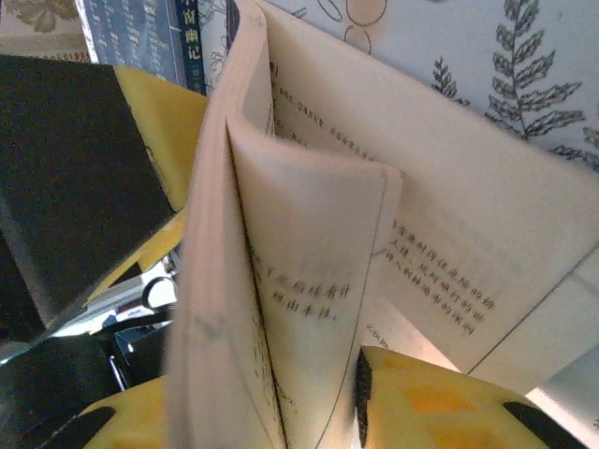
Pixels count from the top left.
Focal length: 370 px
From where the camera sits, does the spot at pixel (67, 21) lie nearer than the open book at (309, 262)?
no
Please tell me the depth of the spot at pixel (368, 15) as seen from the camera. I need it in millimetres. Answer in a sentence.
The distance between the lens and the spot at pixel (368, 15) is 86 millimetres.
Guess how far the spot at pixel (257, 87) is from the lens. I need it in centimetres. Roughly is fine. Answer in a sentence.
Along the camera's viewing axis, the spot at pixel (257, 87) is 9 centimetres out.
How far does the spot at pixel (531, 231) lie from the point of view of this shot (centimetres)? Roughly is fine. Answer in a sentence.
The camera sees the spot at pixel (531, 231) at a depth of 7 centimetres.
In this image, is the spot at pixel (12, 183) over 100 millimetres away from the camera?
no
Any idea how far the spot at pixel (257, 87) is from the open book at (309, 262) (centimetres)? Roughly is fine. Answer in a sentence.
The distance of the spot at pixel (257, 87) from the open book at (309, 262) is about 5 centimetres.
